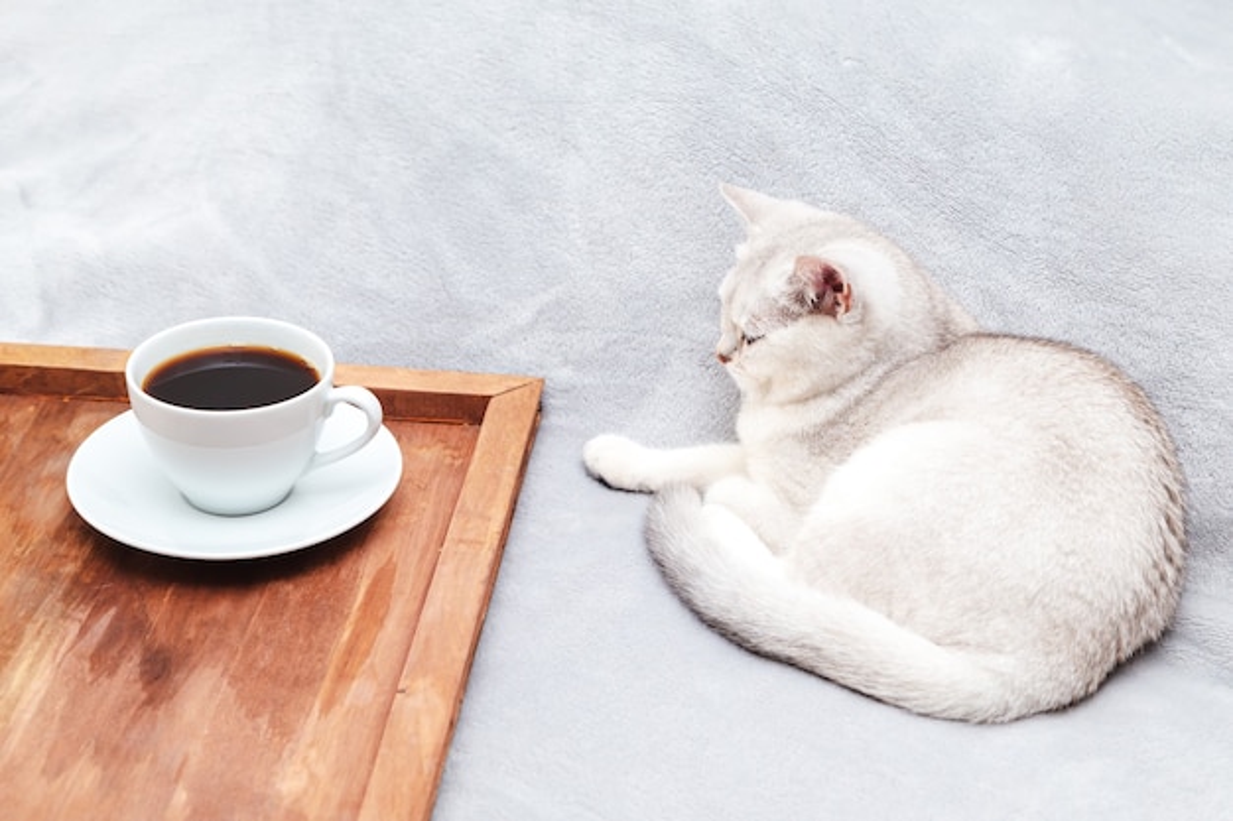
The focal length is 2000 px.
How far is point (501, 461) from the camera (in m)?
0.966
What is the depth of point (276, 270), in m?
1.138
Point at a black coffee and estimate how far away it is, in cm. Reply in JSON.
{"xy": [231, 378], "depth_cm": 90.6}
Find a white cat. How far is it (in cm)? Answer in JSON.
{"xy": [908, 489], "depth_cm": 93.9}
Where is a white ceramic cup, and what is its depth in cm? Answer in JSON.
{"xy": [247, 434], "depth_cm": 86.2}
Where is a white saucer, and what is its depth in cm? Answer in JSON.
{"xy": [190, 532], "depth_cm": 88.8}
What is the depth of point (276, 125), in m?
1.164
